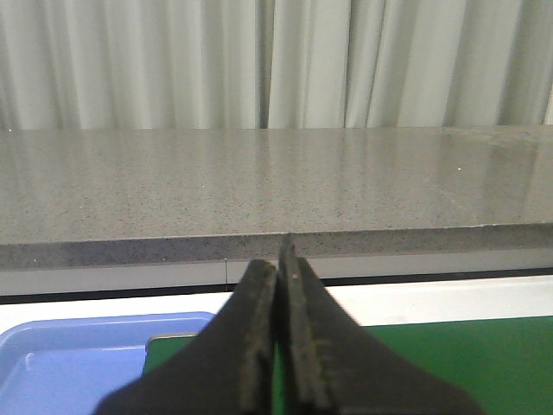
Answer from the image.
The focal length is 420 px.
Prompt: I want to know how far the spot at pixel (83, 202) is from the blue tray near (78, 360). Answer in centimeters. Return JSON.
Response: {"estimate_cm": 27.5}

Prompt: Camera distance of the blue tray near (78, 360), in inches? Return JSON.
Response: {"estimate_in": 19.7}

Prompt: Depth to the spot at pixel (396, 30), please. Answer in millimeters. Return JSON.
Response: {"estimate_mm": 1105}

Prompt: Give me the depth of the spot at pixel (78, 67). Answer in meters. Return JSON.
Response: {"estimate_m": 1.064}

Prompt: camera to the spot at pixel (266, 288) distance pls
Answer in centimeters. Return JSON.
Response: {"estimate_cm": 10.0}

